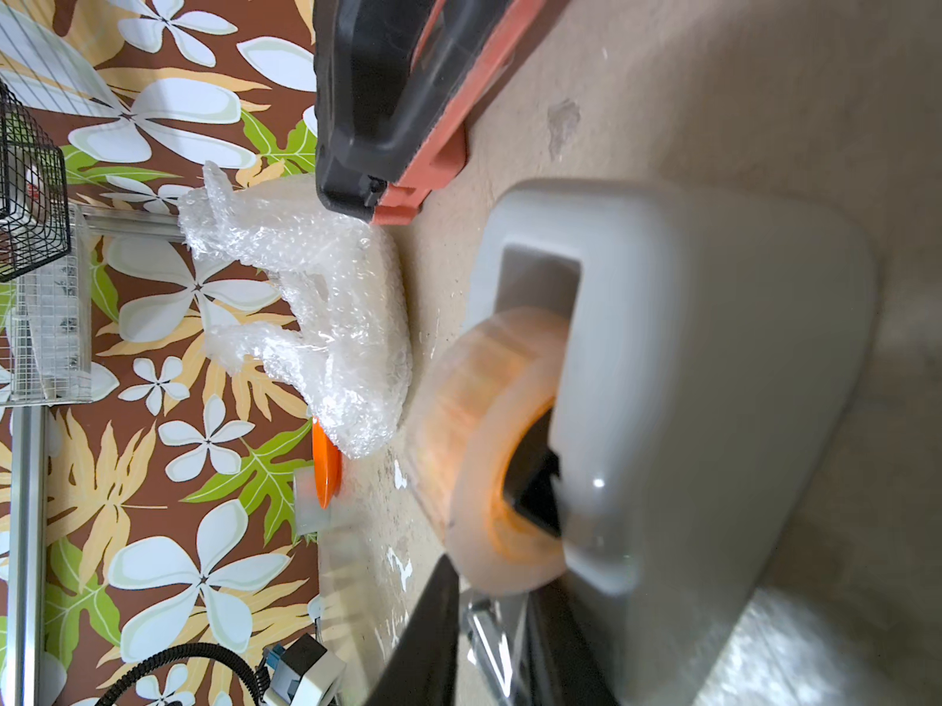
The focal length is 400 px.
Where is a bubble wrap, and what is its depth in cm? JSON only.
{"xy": [324, 256], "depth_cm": 25.0}
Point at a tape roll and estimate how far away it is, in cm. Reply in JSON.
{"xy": [489, 388], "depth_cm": 6.4}
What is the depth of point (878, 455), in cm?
6.7
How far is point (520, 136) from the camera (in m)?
0.155
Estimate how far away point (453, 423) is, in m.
0.066
